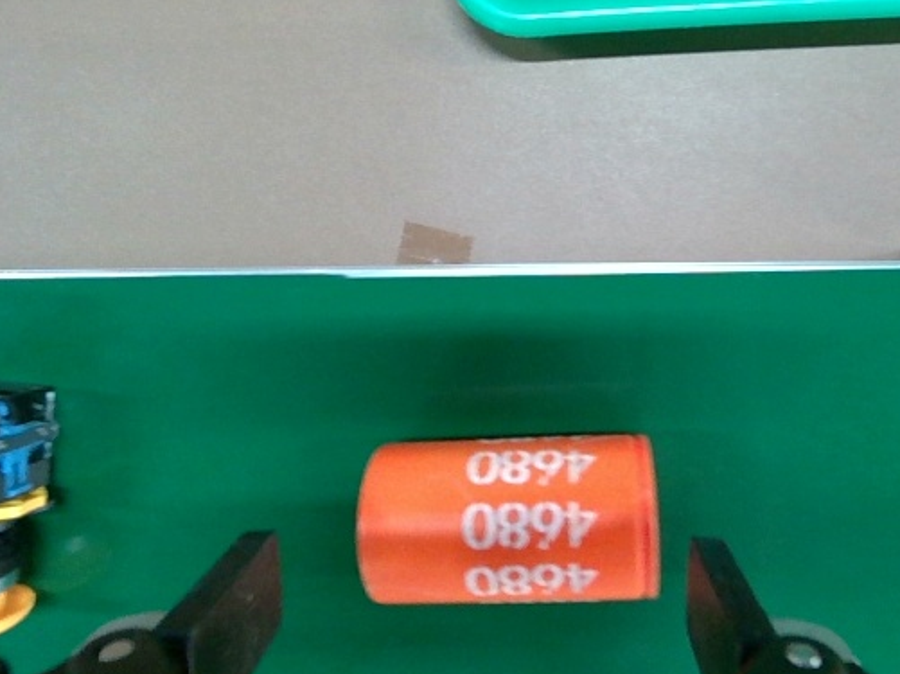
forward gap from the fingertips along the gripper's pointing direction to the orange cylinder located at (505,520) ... 13 millimeters
